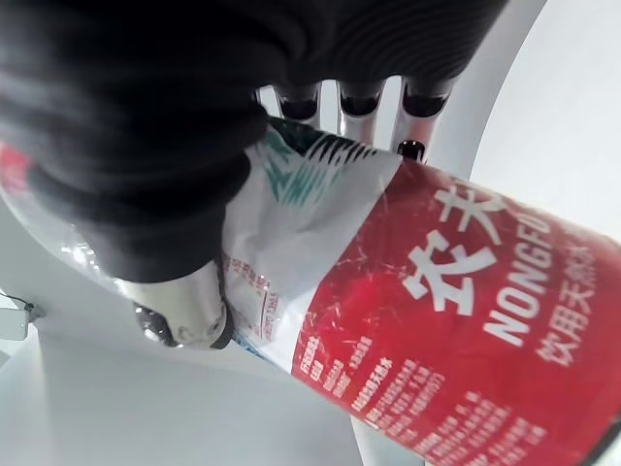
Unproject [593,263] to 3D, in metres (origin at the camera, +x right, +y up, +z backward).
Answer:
(0.066, -0.005, -0.065)

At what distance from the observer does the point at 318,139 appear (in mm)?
77

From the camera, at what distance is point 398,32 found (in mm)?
58

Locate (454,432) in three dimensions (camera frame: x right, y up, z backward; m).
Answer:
(0.037, -0.046, -0.071)

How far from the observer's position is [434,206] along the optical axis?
0.229 ft

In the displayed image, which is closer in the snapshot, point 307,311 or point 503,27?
point 307,311

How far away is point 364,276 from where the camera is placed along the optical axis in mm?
69

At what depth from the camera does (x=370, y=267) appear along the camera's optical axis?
7.0 centimetres

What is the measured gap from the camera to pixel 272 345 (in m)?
0.081

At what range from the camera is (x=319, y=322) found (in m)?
0.073

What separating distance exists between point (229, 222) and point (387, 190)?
0.040 metres

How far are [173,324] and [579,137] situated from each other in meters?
0.387

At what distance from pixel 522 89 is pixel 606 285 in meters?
0.460

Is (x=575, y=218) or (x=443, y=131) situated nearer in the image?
(x=575, y=218)

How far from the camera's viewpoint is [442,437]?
7.3 cm

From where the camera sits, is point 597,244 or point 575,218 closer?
point 597,244

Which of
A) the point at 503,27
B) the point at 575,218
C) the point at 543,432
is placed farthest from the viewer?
the point at 503,27

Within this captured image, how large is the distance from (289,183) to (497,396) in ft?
0.221

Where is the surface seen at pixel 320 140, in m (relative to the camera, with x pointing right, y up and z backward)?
(0.005, 0.027, -0.077)

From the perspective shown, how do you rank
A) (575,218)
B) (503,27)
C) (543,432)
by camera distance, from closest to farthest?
(543,432), (575,218), (503,27)

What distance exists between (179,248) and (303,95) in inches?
3.23

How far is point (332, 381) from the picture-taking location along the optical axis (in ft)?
0.243
